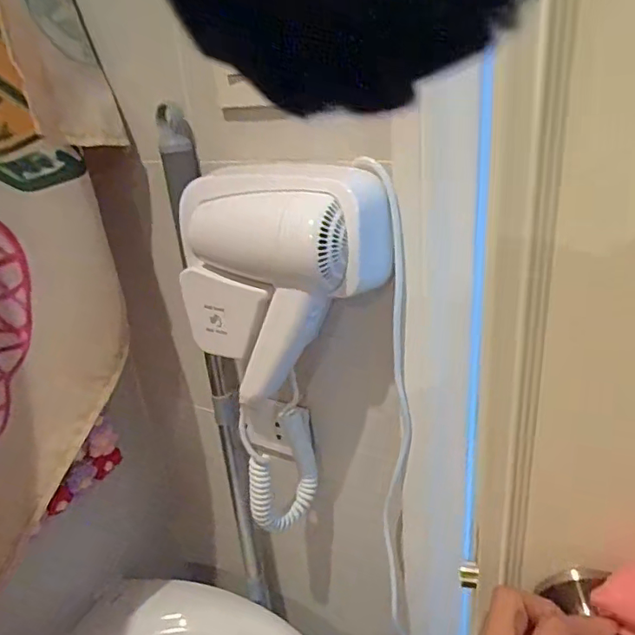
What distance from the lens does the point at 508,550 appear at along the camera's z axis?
1.015 ft

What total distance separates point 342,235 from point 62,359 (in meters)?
0.296

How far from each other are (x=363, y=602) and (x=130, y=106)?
0.675 meters

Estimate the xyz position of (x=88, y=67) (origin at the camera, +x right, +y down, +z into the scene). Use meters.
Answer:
(-0.204, -0.222, 0.480)

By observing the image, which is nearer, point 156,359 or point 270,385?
point 270,385

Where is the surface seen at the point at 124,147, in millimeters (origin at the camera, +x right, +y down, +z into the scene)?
(-186, -164, 520)

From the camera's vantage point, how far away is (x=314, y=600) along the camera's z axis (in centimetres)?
72.0

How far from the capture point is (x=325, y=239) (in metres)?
0.383

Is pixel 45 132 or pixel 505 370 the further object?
pixel 45 132

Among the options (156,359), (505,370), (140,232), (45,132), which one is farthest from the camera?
(156,359)

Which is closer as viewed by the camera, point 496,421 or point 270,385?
point 496,421

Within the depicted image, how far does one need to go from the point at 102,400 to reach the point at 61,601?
0.294 m

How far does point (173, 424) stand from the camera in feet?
2.255

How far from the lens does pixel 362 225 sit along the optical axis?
39.7cm

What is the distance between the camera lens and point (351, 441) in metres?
0.577

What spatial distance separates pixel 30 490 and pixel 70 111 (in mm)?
341

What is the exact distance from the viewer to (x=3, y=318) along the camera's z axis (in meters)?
0.453

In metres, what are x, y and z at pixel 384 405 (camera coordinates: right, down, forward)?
(0.068, 0.089, 0.548)

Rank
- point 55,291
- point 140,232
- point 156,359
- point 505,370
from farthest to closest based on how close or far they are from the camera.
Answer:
point 156,359, point 140,232, point 55,291, point 505,370

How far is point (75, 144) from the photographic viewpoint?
467 millimetres

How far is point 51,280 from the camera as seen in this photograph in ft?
1.581

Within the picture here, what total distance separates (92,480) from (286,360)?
1.163ft

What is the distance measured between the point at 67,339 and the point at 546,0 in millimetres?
462
